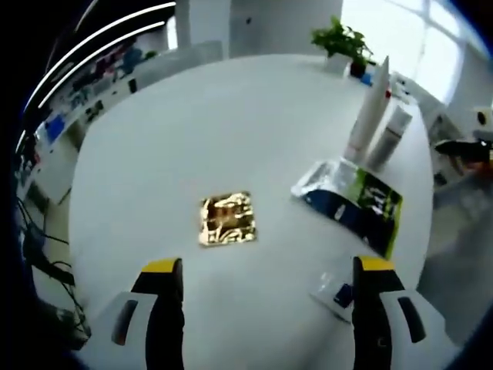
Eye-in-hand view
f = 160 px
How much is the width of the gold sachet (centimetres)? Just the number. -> 6.2
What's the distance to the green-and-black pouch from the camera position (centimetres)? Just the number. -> 18.7
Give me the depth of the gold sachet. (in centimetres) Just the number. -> 17.9
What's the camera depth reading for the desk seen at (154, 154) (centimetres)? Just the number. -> 24.5
